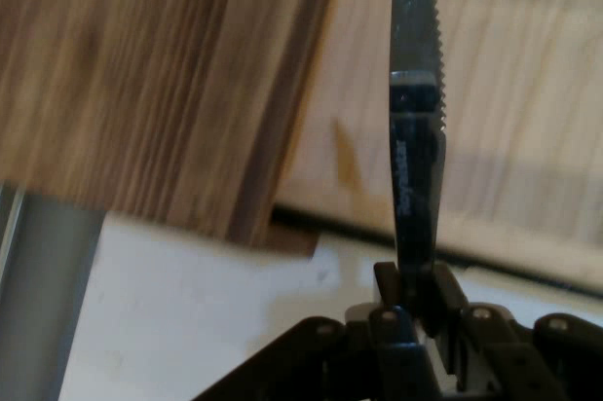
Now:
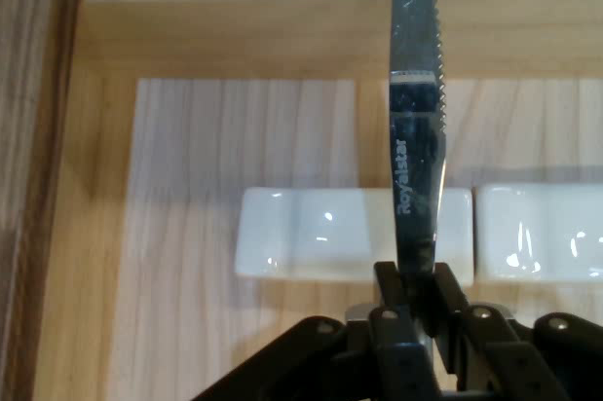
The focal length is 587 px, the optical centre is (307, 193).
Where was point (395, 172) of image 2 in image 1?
moved
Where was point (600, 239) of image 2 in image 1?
out of view
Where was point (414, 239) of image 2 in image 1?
moved
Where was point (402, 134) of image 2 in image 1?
moved
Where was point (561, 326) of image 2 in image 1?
on the gripper
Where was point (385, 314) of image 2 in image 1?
on the gripper
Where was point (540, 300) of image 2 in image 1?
out of view
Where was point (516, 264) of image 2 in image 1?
out of view
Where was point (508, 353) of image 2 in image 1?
on the gripper
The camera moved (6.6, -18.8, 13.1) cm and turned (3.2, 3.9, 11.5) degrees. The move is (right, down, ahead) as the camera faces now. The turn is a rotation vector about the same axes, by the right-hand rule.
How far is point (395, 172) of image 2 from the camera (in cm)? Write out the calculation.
Match in image 1: it moved, so can't triangulate
Estimated depth ≈ 17.1 cm
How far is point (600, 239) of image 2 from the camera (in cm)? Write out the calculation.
Match in image 1: out of view, so can't triangulate
Estimated depth ≈ 24.8 cm
